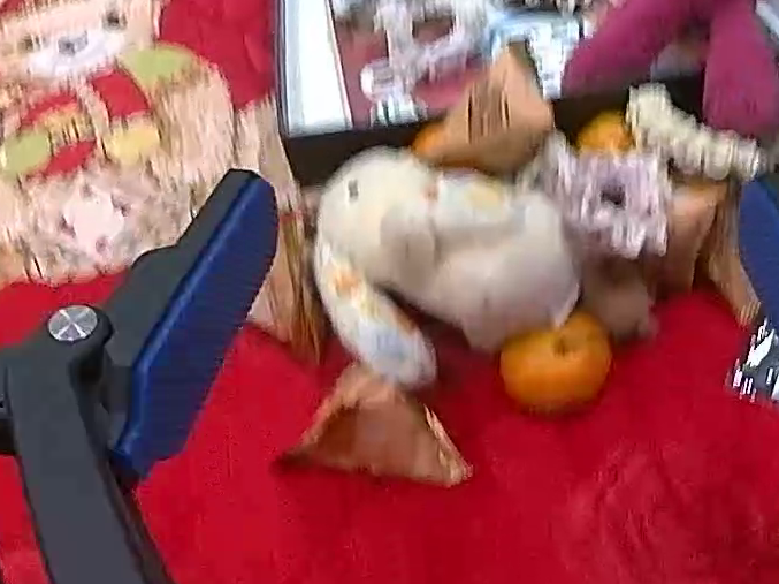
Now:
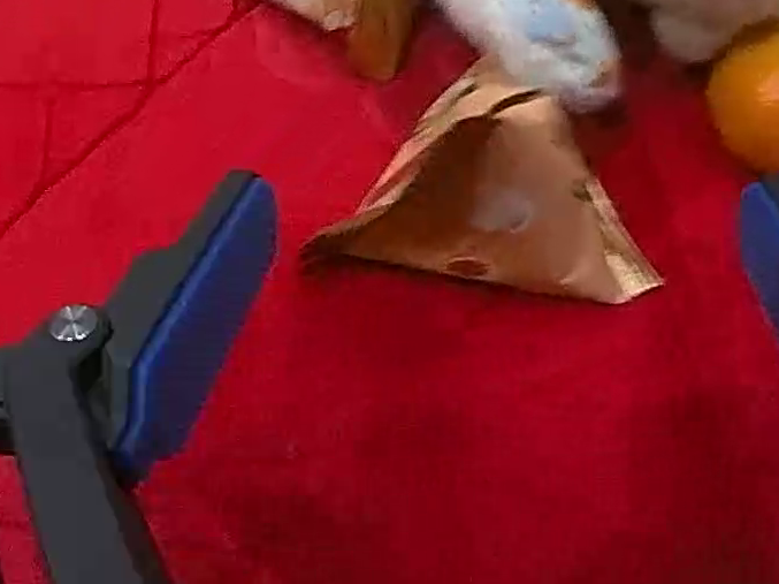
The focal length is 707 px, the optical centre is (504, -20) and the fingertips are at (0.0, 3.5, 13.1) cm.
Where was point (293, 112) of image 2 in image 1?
[262, 387]
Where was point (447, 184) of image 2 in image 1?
[343, 429]
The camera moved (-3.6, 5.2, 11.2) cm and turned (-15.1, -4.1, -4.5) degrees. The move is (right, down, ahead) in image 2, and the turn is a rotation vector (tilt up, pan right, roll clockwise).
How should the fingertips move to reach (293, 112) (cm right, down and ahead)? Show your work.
Match in image 1: (262, 387)
Lens distortion: too large to triangulate
Depth by eye: about 15.0 cm
Right of the camera: about -4.7 cm
Down from the camera: about 2.9 cm
From the fingertips = (right, down, depth) - fingertips = (-4.7, 2.9, 15.0) - (0.0, 3.5, 13.1) = (-4.7, -0.6, 1.9) cm
Would closing now pinch that exact spot? no
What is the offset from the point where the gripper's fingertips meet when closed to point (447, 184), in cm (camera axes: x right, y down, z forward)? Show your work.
Match in image 1: (343, 429)
Lens distortion: too large to triangulate
Depth by eye: about 11.1 cm
Right of the camera = (x - centre x) * depth / focal length = (447 - 504) * 11.1 / 707 = -0.9 cm
Down from the camera = (y - centre y) * depth / focal length = (184 - (-20)) * 11.1 / 707 = 3.2 cm
From the fingertips = (right, down, depth) - fingertips = (-0.9, 3.2, 11.1) - (0.0, 3.5, 13.1) = (-0.9, -0.3, -2.0) cm
Would closing now pinch that exact spot? yes
